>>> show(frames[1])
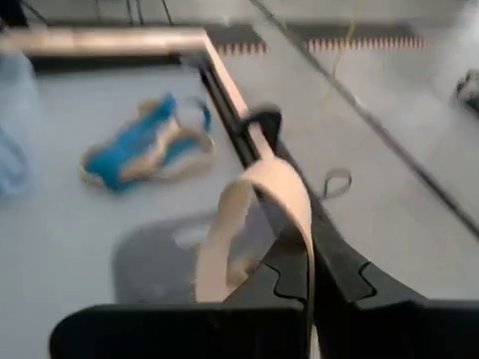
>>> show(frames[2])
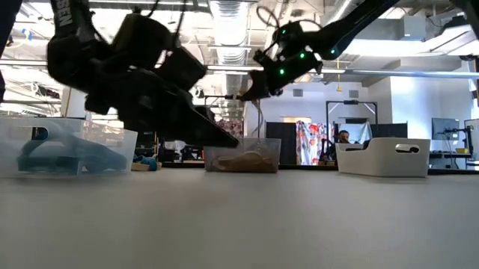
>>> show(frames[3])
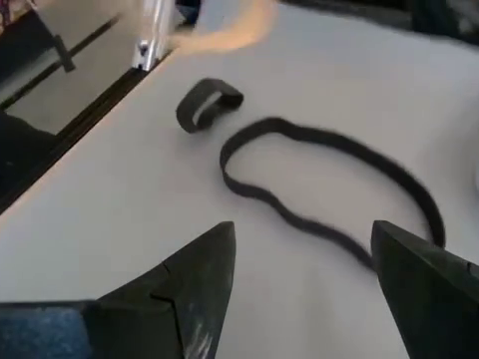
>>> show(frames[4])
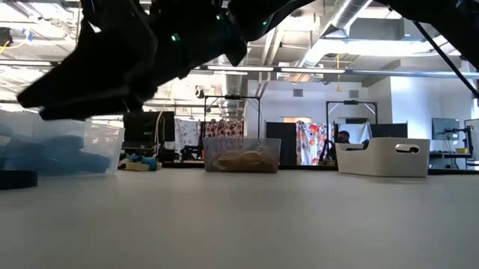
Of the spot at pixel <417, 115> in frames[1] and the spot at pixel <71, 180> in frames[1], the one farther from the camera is the spot at pixel <417, 115> in frames[1].
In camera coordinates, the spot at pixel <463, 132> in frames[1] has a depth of 2.16 m.
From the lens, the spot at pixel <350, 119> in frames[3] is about 0.22 m away.
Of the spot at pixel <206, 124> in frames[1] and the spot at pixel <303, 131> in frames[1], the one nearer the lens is the spot at pixel <206, 124> in frames[1].
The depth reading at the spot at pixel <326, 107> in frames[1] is 2.19 m.
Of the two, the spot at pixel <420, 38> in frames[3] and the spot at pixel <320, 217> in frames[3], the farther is the spot at pixel <420, 38> in frames[3].
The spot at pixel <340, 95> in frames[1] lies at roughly 2.33 m from the camera.
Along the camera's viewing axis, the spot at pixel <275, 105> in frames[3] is 0.24 m out.
